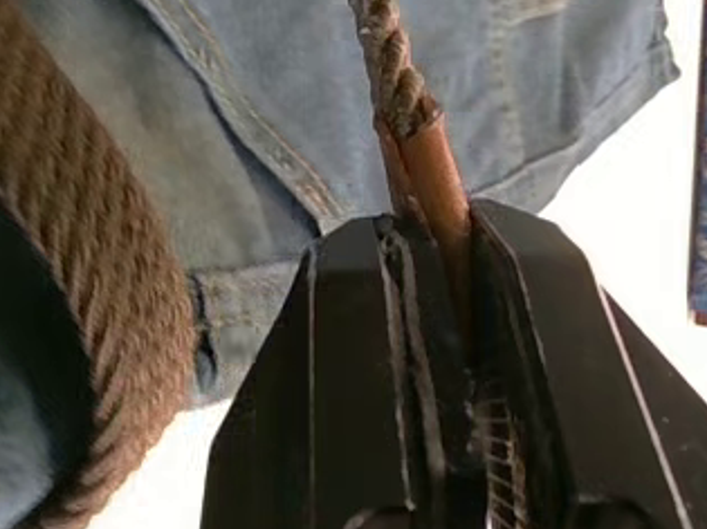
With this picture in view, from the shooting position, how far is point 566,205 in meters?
0.40

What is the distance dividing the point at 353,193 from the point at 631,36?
262mm

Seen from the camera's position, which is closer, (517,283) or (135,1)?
(517,283)

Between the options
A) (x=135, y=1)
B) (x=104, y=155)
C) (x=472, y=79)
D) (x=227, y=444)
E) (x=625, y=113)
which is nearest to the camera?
(x=227, y=444)

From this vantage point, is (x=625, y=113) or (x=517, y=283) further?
(x=625, y=113)

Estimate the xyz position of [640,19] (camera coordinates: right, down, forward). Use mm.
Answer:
(148, -127, 447)

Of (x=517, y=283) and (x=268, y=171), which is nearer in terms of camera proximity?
(x=517, y=283)

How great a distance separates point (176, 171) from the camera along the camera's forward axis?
19.1 cm

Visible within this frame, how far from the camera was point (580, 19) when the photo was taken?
0.38 meters

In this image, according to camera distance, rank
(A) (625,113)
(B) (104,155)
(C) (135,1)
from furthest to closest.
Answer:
1. (A) (625,113)
2. (C) (135,1)
3. (B) (104,155)

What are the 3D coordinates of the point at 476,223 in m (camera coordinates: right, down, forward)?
(0.012, -0.004, 0.084)

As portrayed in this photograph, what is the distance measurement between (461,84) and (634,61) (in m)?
0.18

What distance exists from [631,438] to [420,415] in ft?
0.05

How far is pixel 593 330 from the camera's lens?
0.226 ft

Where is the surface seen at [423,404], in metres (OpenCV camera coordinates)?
(0.005, 0.011, 0.069)

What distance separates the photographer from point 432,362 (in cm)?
7.3

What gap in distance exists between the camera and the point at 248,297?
0.686 feet

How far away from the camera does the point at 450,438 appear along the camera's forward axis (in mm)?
68

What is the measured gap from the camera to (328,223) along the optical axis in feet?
0.76

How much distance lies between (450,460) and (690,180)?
1.922 feet

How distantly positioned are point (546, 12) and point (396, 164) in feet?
0.94

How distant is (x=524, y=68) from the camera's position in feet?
1.10

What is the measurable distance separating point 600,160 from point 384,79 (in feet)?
1.22
